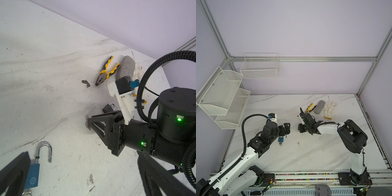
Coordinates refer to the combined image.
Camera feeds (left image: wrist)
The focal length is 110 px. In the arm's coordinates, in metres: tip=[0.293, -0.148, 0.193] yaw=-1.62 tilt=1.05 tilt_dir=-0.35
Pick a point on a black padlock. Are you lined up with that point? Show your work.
Black padlock: pixel (107, 108)
Spot straight below the gripper: (45, 162)
Error right in the image ≈ 0.165 m
Error up in the image ≈ 0.139 m
Image right, in the arm's axes = (cos(yaw), sin(yaw)) = (cos(-1.62), sin(-1.62)) = (-0.049, -0.999)
Image up, in the arm's axes = (-sin(yaw), cos(yaw)) = (0.999, -0.049)
Move = error right × image right + error up × image up = 0.165 × (-0.049, -0.999) + 0.139 × (0.999, -0.049) = (0.131, -0.172) m
New position = tip + move = (0.293, -0.148) + (0.131, -0.172) = (0.424, -0.320) m
Length of the move = √(0.131² + (-0.172)²) = 0.216 m
Lined up (within 0.02 m)? 0.216 ≥ 0.02, so no
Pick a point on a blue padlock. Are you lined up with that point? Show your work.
Blue padlock: pixel (32, 176)
Spot straight below the gripper: (45, 162)
Error right in the image ≈ -0.022 m
Error up in the image ≈ -0.021 m
Image right, in the arm's axes = (cos(yaw), sin(yaw)) = (cos(-1.62), sin(-1.62)) = (-0.049, -0.999)
Image up, in the arm's axes = (-sin(yaw), cos(yaw)) = (0.999, -0.049)
Move = error right × image right + error up × image up = -0.022 × (-0.049, -0.999) + (-0.021) × (0.999, -0.049) = (-0.020, 0.023) m
New position = tip + move = (0.293, -0.148) + (-0.020, 0.023) = (0.273, -0.125) m
Length of the move = √((-0.020)² + 0.023²) = 0.030 m
Lined up (within 0.02 m)? 0.030 ≥ 0.02, so no
